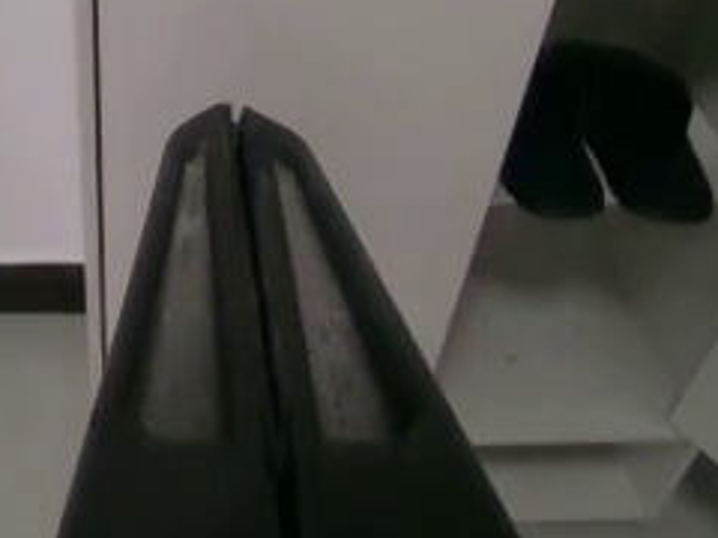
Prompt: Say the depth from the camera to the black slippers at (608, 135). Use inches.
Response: 30.7

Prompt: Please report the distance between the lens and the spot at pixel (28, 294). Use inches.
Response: 37.9

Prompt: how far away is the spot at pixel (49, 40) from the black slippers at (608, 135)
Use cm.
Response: 44.3

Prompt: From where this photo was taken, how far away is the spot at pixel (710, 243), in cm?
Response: 83.3

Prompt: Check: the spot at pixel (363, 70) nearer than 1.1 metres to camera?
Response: Yes.

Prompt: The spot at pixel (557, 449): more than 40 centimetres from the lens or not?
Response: Yes.

